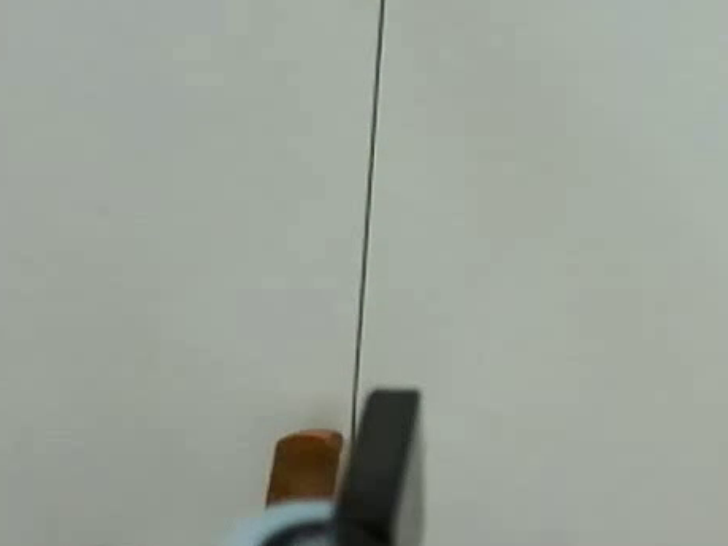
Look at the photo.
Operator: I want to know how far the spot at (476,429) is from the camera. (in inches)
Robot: 20.3 in
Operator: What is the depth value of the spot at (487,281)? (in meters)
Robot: 0.493 m
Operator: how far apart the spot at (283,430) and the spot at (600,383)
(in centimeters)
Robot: 15.7 cm
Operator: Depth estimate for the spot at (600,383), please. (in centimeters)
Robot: 48.5 cm
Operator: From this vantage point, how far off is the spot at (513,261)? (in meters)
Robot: 0.486 m
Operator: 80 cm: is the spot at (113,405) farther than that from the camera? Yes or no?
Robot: no
